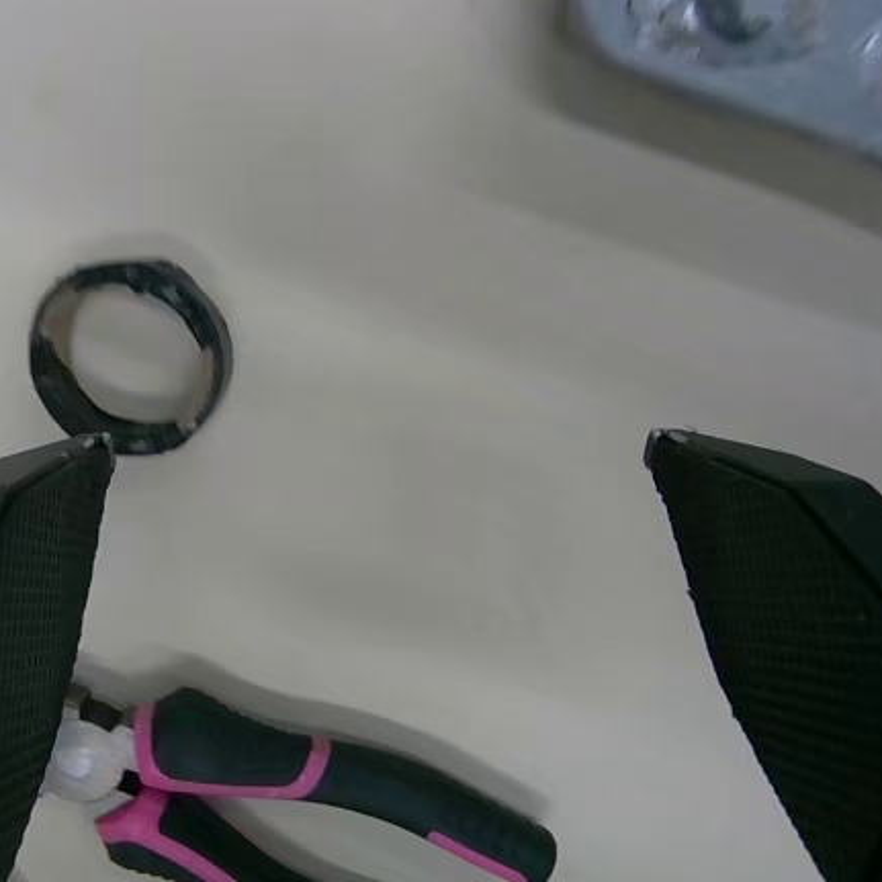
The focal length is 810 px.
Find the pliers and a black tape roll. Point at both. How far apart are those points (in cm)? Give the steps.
Pliers: at (185, 747), depth ≈ 18.2 cm
Black tape roll: at (156, 279), depth ≈ 17.0 cm
Difference across the image ≈ 10.5 cm
Depth difference = 18.2 − 17.0 = 1.2 cm
Total distance = √(difference across the image² + depth difference²) = √(10.5² + 1.2²) = 10.6 cm
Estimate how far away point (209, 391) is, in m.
0.173
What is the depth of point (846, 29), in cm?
14.6
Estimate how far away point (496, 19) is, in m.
0.158
